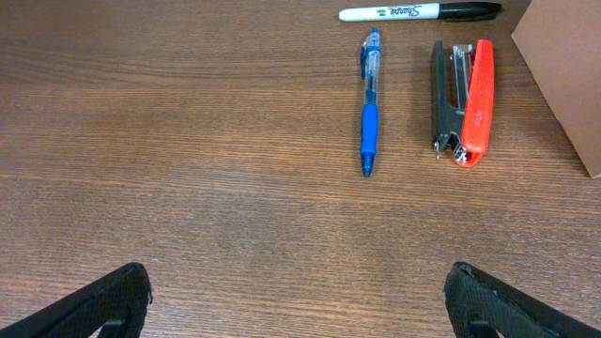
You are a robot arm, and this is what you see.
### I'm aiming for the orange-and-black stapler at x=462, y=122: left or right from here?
right

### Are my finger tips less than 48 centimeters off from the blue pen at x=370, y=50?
yes

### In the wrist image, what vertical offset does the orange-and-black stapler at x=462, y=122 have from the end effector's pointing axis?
up by 1.3 centimeters

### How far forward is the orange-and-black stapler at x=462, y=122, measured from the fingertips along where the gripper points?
11.9 centimeters

